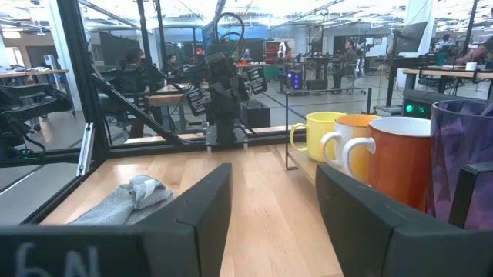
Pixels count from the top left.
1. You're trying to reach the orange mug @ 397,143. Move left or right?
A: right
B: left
A
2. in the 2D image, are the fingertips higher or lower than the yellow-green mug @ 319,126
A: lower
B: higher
A
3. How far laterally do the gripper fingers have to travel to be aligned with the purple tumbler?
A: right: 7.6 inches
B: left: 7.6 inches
A
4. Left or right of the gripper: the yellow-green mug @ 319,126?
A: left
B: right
B
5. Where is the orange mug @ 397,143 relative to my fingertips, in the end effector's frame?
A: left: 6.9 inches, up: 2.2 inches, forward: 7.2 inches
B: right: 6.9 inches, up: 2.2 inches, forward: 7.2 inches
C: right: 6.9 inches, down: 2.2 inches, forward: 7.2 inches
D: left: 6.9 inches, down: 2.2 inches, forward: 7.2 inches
C
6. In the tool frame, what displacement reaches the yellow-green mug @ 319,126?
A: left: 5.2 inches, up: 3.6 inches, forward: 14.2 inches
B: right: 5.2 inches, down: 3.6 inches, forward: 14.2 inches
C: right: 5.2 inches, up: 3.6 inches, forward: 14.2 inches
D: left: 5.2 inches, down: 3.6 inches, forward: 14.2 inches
B
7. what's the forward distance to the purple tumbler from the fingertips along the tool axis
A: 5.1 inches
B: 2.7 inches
A
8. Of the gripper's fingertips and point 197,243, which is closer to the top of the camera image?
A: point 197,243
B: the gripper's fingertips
B
